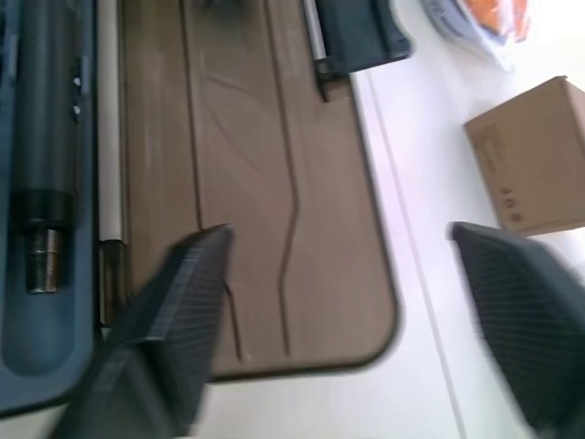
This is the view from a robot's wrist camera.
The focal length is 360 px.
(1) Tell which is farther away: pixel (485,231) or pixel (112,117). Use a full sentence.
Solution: Out of pixel (485,231) and pixel (112,117), the one further from the camera is pixel (112,117).
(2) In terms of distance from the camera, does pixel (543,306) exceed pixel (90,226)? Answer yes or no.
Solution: No.
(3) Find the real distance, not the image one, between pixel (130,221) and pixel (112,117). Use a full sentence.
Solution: Measured in 3D, the distance from pixel (130,221) to pixel (112,117) is 40 mm.
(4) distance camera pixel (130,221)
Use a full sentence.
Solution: As far as I can tell, pixel (130,221) is 130 mm from the camera.
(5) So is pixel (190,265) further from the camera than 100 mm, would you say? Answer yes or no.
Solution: No.
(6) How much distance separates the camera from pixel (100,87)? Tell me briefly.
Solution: The z-distance from the camera to pixel (100,87) is 136 mm.
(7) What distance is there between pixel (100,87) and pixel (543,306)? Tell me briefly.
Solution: Straight-line distance, pixel (100,87) to pixel (543,306): 153 mm.
